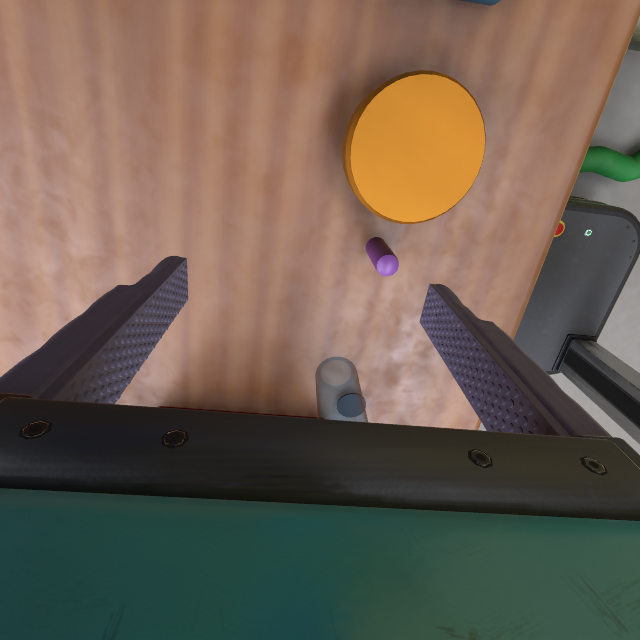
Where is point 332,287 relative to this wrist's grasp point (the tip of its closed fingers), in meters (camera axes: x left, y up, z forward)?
(-0.022, 0.026, 0.286)

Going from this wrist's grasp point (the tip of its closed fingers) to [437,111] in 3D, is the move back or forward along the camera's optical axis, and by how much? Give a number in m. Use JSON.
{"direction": "forward", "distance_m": 0.139}

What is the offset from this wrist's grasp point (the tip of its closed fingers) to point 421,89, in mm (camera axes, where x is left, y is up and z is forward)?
(-96, 189, 131)

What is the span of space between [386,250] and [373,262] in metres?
0.019

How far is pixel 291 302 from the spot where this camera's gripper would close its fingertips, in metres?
0.294

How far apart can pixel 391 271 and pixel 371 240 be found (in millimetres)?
72

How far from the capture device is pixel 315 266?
48.0 centimetres

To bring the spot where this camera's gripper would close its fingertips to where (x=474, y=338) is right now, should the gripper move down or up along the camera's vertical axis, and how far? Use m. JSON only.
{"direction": "down", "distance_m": 0.023}

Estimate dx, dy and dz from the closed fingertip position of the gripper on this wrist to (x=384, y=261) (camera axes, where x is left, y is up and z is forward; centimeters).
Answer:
(-7.4, 4.6, 19.3)

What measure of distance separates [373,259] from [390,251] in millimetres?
20

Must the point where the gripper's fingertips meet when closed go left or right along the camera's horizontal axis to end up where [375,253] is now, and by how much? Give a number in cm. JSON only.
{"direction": "right", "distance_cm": 6.7}

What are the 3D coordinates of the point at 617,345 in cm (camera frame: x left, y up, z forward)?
(-123.0, -10.5, 157.4)

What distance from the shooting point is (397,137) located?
35.5 centimetres

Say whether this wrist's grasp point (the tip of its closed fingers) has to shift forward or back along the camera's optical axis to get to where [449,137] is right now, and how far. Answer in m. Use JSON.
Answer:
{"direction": "forward", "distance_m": 0.149}

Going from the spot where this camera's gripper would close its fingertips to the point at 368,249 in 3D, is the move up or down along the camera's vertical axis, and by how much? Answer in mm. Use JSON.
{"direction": "up", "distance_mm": 68}

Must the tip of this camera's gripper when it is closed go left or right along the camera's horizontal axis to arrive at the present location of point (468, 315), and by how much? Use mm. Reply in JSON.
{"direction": "right", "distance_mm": 72}

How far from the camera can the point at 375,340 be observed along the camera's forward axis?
0.530m

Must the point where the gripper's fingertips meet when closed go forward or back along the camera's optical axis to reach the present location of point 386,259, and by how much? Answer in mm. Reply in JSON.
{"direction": "forward", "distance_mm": 192}

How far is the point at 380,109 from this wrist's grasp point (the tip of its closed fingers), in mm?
230

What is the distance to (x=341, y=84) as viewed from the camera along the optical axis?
39.5 centimetres
